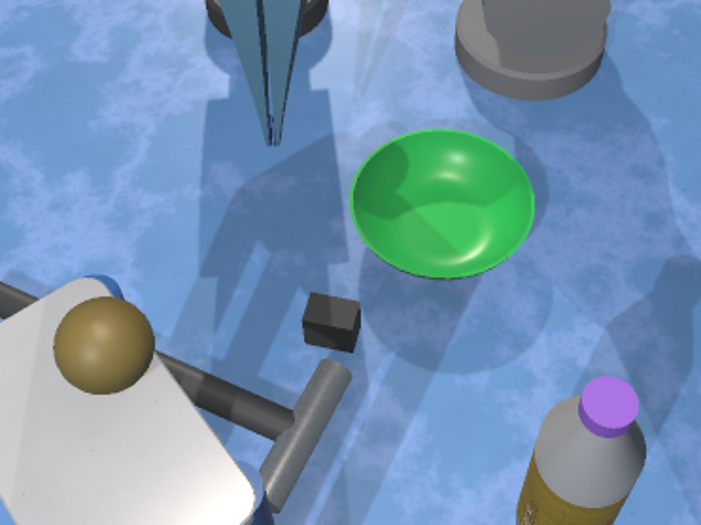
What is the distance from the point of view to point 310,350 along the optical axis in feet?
2.489

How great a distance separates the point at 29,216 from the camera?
836 mm

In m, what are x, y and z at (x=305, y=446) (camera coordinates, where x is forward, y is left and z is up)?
(0.693, 0.031, -0.126)

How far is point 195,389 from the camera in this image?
71.8cm

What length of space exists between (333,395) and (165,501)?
0.294 m

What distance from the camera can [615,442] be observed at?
0.536 m

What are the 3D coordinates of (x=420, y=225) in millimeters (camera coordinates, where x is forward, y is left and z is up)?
(813, -58, 30)

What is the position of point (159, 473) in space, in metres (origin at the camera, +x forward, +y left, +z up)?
(0.434, 0.081, -0.090)

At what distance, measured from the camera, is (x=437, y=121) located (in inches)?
34.60

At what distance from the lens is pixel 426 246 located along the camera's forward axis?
31.57 inches

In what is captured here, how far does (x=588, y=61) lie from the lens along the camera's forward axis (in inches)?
34.20

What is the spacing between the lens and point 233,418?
2.334 feet

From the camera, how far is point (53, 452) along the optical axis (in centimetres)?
44.0
